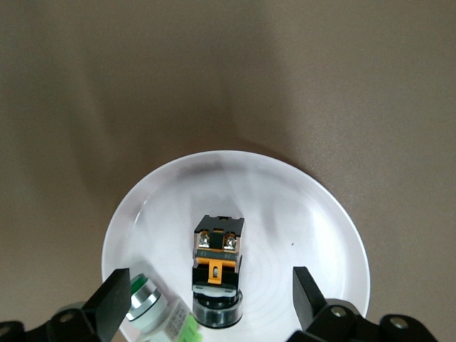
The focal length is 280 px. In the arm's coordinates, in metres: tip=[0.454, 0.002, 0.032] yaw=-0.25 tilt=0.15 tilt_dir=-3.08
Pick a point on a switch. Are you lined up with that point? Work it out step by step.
Switch: pixel (218, 260)
Where the gripper would land: (212, 268)
Offset right in the picture ≈ 0.003 m
Offset up in the picture ≈ 0.005 m
Picture right, in the arm's axes = (cos(yaw), sin(yaw)) = (cos(-0.25), sin(-0.25)) = (0.969, -0.247)
Picture up, in the arm's axes = (-sin(yaw), cos(yaw)) = (0.247, 0.969)
Move = offset right · picture right + offset up · picture up = 0.003 · (0.969, -0.247) + 0.005 · (0.247, 0.969) = (0.004, 0.004) m
New position = tip + move = (0.454, 0.002) + (0.004, 0.004) = (0.458, 0.006) m
Length of the move = √(0.004² + 0.004²) = 0.006 m
Lined up (within 0.02 m)? 0.006 < 0.02, so yes
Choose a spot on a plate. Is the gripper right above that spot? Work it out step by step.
Plate: pixel (313, 214)
Where the gripper would land: (212, 268)
Offset right in the picture ≈ 0.063 m
Offset up in the picture ≈ 0.027 m
Picture right, in the arm's axes = (cos(yaw), sin(yaw)) = (cos(-0.25), sin(-0.25)) = (0.969, -0.247)
Picture up, in the arm's axes = (-sin(yaw), cos(yaw)) = (0.247, 0.969)
Move = offset right · picture right + offset up · picture up = 0.063 · (0.969, -0.247) + 0.027 · (0.247, 0.969) = (0.068, 0.011) m
New position = tip + move = (0.454, 0.002) + (0.068, 0.011) = (0.522, 0.013) m
Length of the move = √(0.068² + 0.011²) = 0.069 m
Lined up (within 0.02 m)? 0.069 ≥ 0.02, so no
